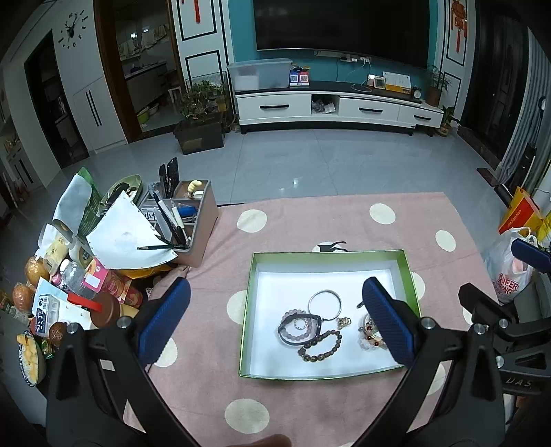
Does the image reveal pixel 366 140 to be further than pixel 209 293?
Yes

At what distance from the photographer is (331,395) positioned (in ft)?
0.786

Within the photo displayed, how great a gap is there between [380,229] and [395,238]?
0.148 ft

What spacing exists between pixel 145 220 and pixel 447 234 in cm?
72.2

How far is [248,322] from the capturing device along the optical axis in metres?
0.296

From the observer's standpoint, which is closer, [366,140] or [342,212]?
[342,212]

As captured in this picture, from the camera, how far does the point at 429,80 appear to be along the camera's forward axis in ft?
4.676

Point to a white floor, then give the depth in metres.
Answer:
(321,166), 1.365 metres

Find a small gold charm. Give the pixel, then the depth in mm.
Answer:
(343,321), 323 mm

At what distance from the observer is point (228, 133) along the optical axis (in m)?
1.769

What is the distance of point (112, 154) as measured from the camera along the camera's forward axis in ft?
6.150

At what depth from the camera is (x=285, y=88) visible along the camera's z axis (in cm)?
143.9

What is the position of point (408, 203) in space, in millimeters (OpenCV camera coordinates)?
(367, -40, 501)

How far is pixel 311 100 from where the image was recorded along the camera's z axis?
58.95 inches

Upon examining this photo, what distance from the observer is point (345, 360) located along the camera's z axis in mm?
278

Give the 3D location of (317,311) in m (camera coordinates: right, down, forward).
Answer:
(0.074, 0.164, 0.343)

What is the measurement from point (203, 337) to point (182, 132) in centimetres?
155.5

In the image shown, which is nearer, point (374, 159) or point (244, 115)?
point (374, 159)

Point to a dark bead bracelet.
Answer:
(321, 346)

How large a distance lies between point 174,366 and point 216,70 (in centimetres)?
201.2

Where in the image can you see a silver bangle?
(324, 304)
